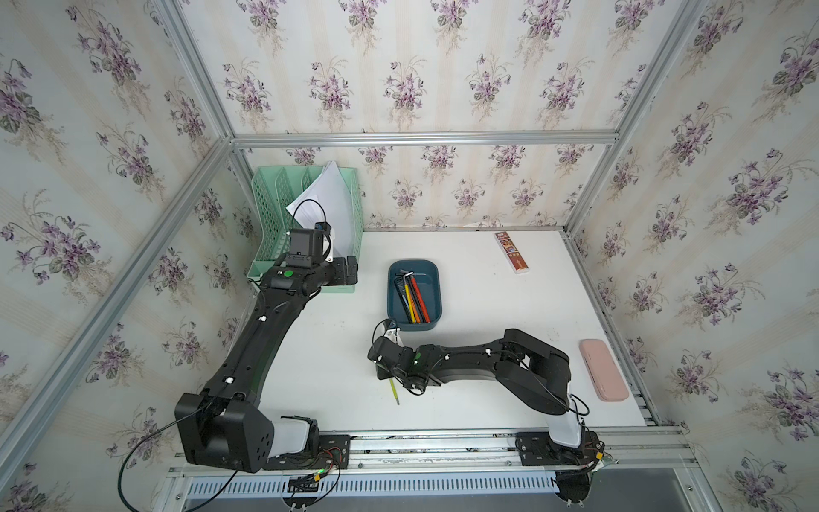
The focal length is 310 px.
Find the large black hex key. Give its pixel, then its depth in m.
(399, 283), 1.064 m
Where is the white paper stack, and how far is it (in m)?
(328, 198), 0.949 m
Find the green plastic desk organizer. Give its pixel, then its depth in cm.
(275, 188), 99.9 cm
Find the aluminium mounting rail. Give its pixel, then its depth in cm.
(374, 451), 75.9 cm
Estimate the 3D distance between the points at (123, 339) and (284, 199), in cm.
58.4
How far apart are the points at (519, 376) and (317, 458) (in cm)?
53.2
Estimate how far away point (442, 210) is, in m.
1.214
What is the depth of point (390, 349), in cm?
68.9
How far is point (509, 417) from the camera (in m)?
0.803
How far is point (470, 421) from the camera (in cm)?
83.1
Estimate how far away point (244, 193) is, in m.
1.081
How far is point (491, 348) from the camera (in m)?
0.529
